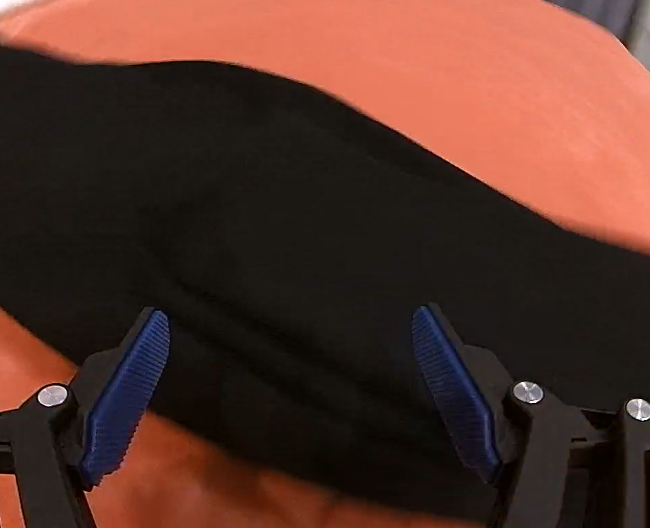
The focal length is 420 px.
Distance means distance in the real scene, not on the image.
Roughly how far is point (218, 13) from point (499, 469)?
52.2 cm

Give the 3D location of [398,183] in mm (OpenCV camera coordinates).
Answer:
(41, -44, 226)

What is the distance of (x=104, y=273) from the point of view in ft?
0.535

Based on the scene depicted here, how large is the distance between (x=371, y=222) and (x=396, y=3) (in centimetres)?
55.2

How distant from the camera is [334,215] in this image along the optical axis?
0.673 ft

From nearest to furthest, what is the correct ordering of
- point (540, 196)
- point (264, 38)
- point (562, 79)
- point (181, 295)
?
1. point (181, 295)
2. point (540, 196)
3. point (264, 38)
4. point (562, 79)

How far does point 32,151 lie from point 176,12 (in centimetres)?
32.8

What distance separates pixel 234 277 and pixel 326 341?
0.047 metres

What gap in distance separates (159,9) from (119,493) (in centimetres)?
51.7

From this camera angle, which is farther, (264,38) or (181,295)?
(264,38)

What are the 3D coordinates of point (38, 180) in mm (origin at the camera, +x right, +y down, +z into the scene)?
(-152, -40, 183)

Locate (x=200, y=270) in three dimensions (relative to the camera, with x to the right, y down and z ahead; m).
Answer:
(-0.052, 0.003, 0.173)

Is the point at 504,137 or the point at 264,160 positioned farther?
the point at 504,137

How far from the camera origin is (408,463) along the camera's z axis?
143 mm

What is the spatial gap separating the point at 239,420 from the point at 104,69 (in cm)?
26.0

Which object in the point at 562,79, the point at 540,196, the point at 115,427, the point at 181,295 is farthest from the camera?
the point at 562,79

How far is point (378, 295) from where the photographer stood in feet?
0.594

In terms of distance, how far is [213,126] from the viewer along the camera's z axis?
0.228 metres

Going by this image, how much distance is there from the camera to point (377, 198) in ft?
0.708

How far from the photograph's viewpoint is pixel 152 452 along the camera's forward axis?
0.448 feet

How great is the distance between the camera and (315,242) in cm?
19.2

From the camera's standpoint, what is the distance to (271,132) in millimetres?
231

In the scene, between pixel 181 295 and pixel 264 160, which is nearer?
pixel 181 295
